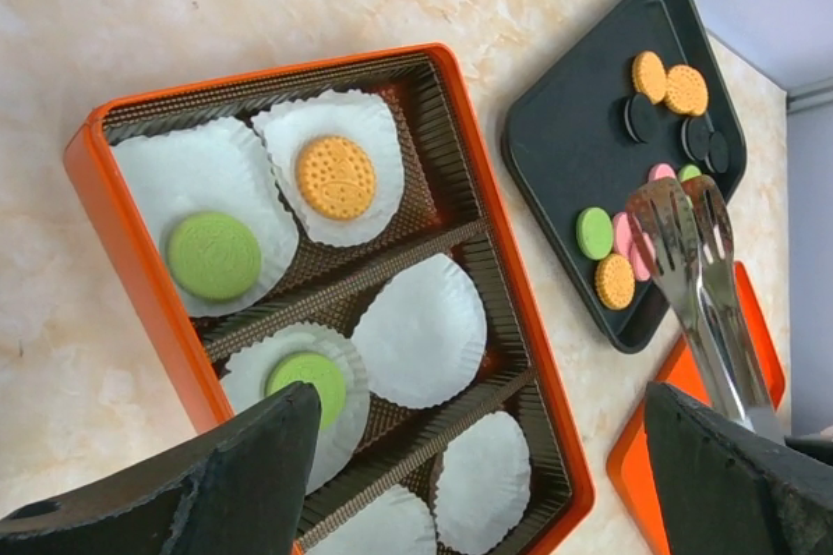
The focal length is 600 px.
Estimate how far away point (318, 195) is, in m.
0.328
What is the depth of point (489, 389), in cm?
38.6
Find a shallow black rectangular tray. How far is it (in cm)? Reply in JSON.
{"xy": [561, 122], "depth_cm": 50.1}
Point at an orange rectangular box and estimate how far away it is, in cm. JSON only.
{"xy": [138, 255], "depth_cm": 24.0}
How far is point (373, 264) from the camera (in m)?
0.327
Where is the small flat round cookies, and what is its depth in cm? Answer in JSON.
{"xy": [649, 75], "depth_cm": 57.5}
